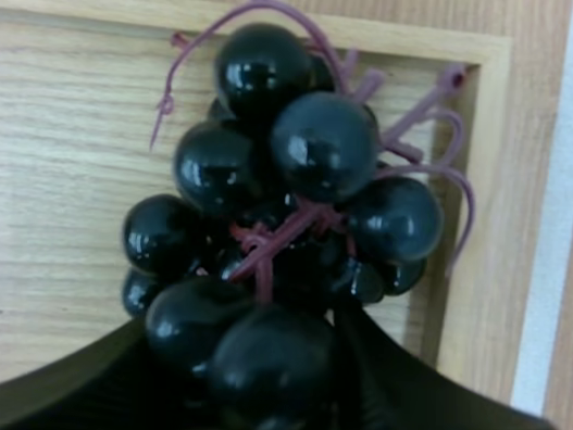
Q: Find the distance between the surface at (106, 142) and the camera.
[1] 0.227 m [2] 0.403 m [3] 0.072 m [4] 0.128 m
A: [4] 0.128 m
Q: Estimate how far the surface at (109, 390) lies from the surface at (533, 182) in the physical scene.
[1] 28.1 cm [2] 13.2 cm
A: [2] 13.2 cm
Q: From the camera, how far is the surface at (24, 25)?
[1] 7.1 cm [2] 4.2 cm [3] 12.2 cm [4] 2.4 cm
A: [3] 12.2 cm
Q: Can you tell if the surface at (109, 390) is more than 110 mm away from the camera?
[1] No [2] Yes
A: [1] No
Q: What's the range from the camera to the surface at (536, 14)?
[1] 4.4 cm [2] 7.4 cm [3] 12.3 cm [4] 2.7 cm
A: [3] 12.3 cm
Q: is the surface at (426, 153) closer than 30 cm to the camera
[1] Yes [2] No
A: [1] Yes
